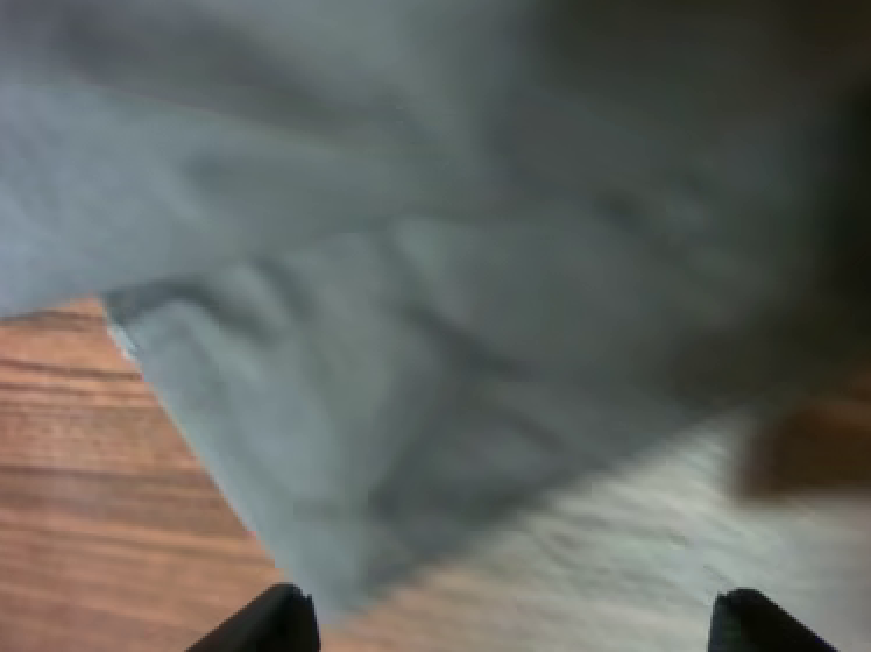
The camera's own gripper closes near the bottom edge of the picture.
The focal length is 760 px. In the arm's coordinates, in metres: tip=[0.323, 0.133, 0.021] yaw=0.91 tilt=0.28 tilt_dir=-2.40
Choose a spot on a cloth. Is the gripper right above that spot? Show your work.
Cloth: at (499, 199)
Going straight down, the gripper lands at: (560, 507)
Error right in the image ~ -0.011 m
Error up in the image ~ 0.048 m
Image right, in the arm's axes = (cos(yaw), sin(yaw)) = (cos(0.91), sin(0.91)) = (0.614, 0.790)
Image up, in the arm's axes = (-sin(yaw), cos(yaw)) = (-0.790, 0.614)
Move = error right * image right + error up * image up = -0.011 * (0.614, 0.790) + 0.048 * (-0.790, 0.614) = (-0.045, 0.021) m
Target = tip + move = (0.323, 0.133) + (-0.045, 0.021) = (0.278, 0.154) m
Distance to move = sqrt((-0.045)**2 + 0.021**2) = 0.050 m
Lined up (within 0.02 m)? 0.050 >= 0.02, so no
